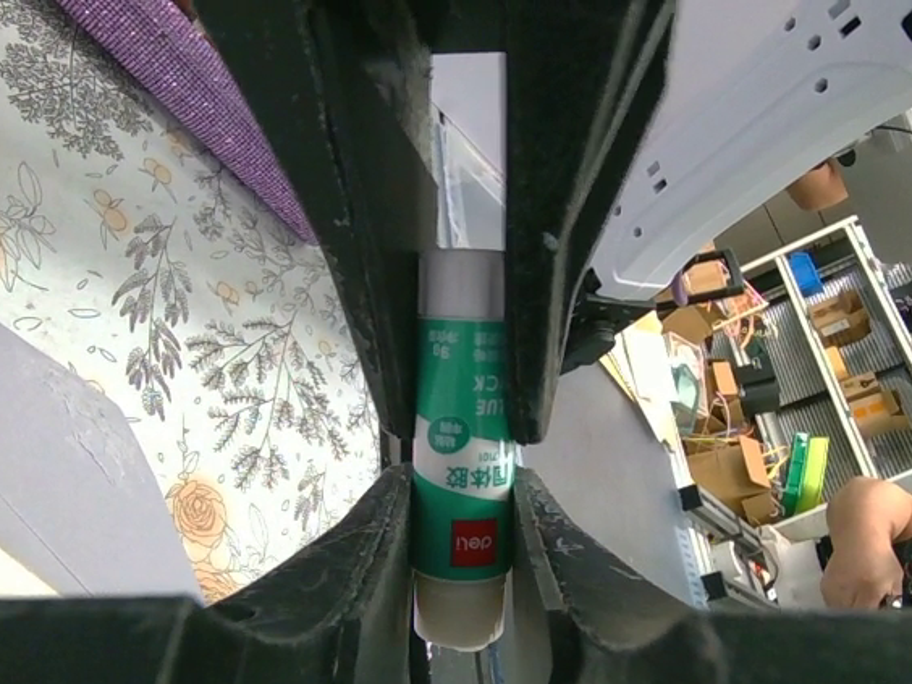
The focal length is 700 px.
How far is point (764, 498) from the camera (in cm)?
304.7
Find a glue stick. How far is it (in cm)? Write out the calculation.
Location: (461, 448)
Opposite edges: (460, 649), (468, 251)
Apparent size = √((468 − 460)² + (649 − 251)²) = 398 px
True size ≈ 7.3 cm
Distance = focal length × true size / apparent size = 700 × 7.3 / 398 = 12.8 cm
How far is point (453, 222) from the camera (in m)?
0.613
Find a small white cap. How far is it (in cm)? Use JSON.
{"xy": [456, 621], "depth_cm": 12.9}
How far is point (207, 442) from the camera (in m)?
0.311
